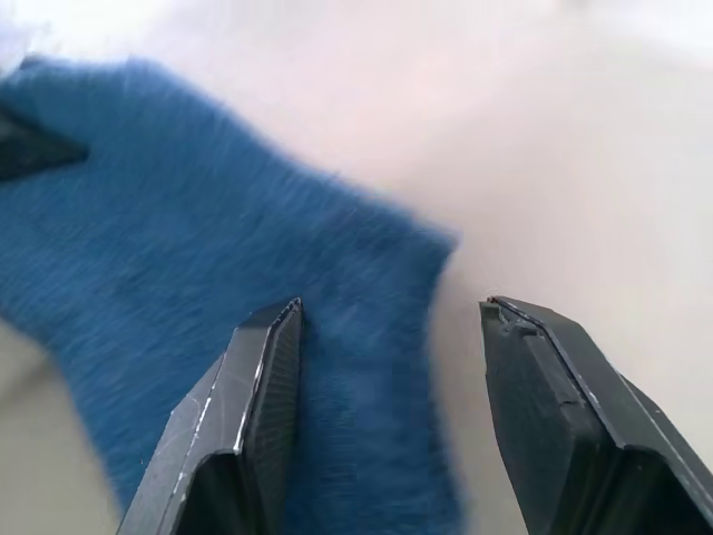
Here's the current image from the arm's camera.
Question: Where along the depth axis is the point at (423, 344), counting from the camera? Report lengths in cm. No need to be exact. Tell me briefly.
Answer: 10cm.

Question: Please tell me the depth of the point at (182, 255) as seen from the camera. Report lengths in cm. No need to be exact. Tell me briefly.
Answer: Roughly 11cm.

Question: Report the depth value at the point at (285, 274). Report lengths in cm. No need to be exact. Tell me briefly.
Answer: About 11cm.

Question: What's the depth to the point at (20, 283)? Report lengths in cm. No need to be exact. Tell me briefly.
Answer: Roughly 11cm.

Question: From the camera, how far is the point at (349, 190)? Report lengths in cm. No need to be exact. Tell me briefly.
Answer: Looks like 12cm.

